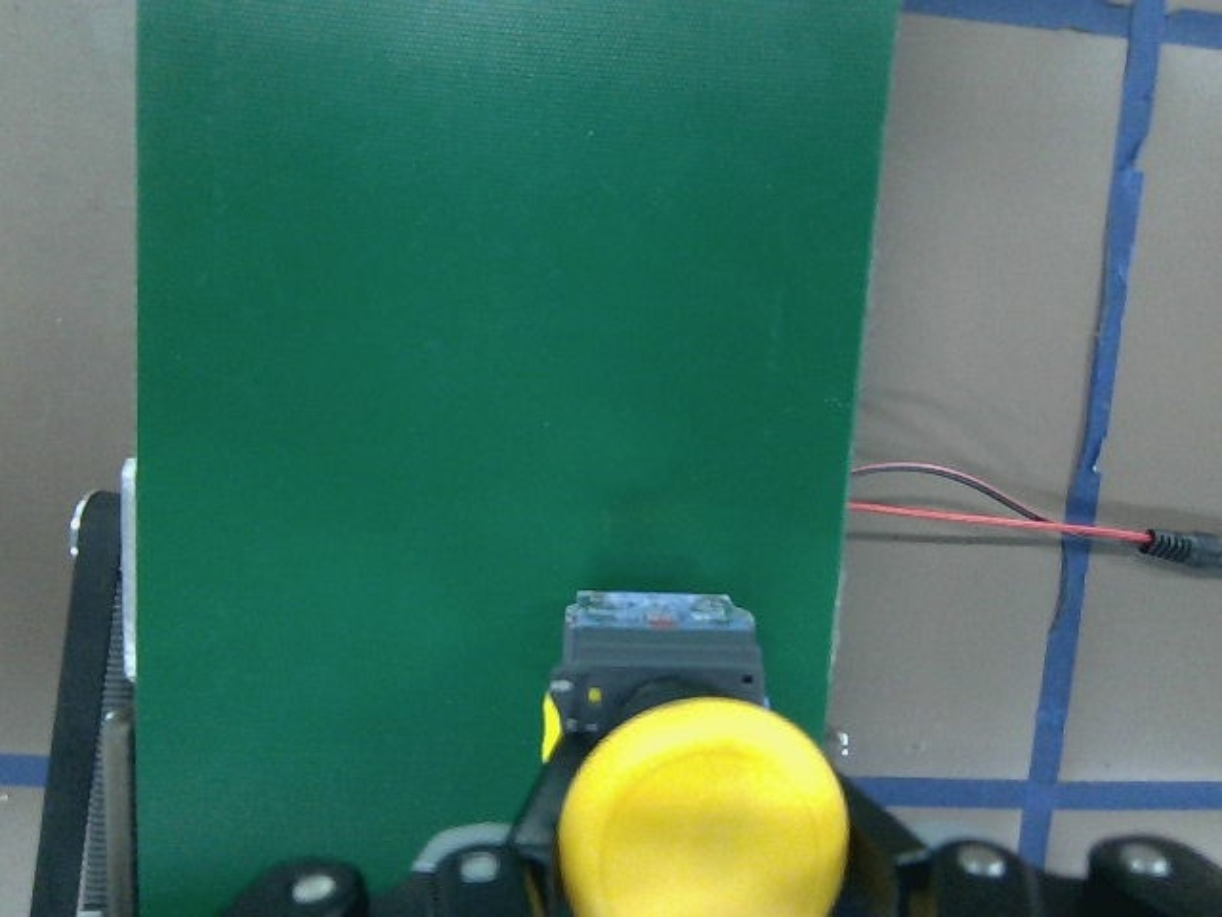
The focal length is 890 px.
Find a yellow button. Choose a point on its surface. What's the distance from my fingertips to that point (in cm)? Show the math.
Where the fingertips would meet: pixel (680, 778), depth ≈ 16.0 cm
Yellow button: pixel (707, 810), depth ≈ 12.7 cm
Ahead = object depth - fingertip depth = 12.7 - 16.0 = -3.3 cm
Right of the fingertips ≈ 0.2 cm
Down from the fingertips ≈ -0.7 cm
Distance = √(ahead² + right² + down²) = √((-3.3)² + 0.2² + (-0.7)²) = 3.4 cm
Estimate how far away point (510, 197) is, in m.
0.178
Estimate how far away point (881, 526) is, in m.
0.269
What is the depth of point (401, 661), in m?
0.190
